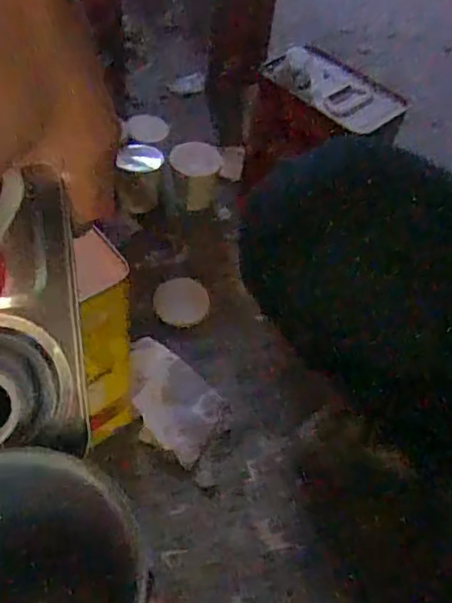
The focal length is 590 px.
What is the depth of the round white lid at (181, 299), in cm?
80.8
